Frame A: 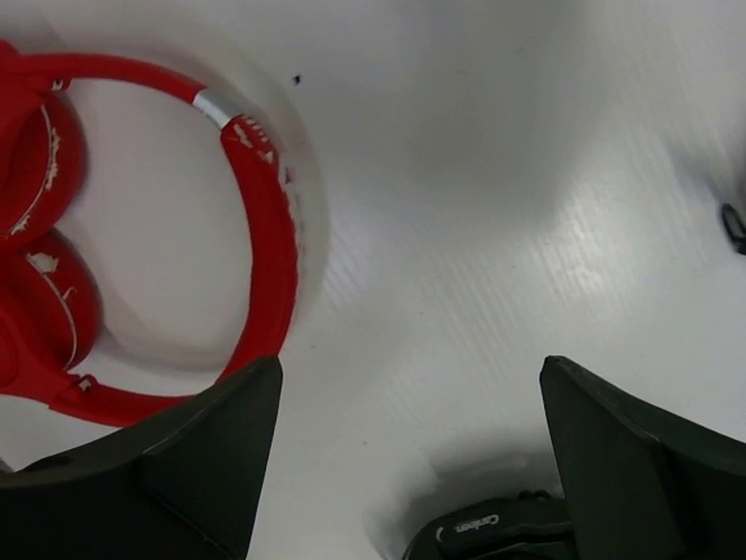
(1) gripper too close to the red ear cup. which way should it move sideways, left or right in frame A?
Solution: right
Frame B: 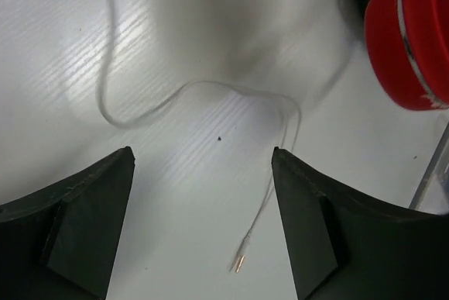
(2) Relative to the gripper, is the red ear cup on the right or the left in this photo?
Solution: right
